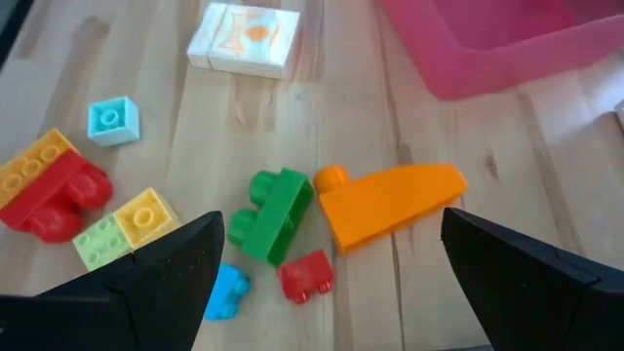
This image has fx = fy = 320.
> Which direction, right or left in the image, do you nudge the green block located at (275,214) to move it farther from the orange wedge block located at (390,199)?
left
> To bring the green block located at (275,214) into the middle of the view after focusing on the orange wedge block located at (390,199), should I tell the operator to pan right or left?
left
